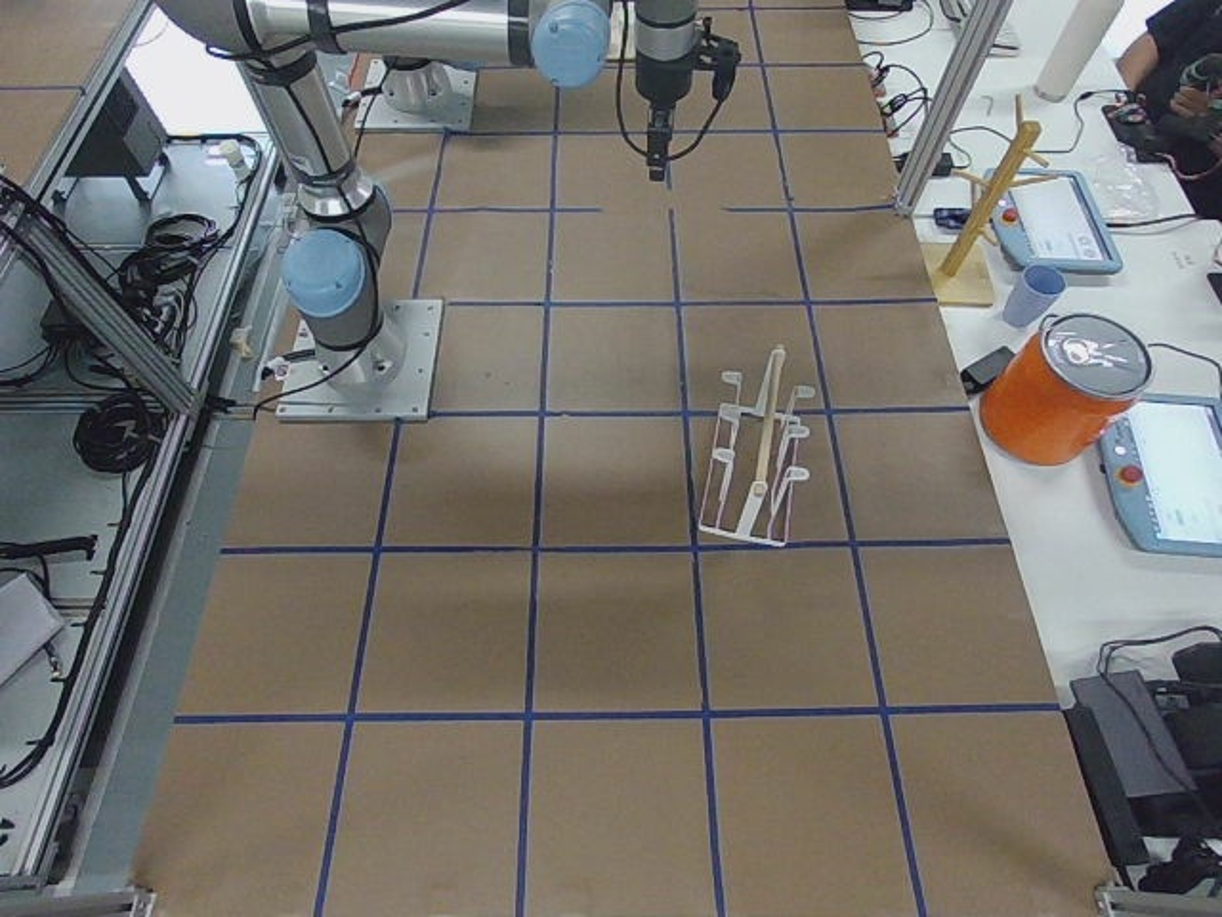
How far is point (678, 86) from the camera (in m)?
0.893
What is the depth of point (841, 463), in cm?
113.0
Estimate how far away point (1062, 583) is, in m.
1.111
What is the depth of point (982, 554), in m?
1.051
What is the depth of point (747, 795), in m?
0.895
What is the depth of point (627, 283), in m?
1.322
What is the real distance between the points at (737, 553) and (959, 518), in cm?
35.0
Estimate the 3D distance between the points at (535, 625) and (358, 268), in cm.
58.6
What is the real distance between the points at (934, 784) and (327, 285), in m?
1.068
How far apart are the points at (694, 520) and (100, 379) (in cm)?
184.9
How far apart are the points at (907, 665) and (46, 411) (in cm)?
225.6
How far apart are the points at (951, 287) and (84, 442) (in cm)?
216.1
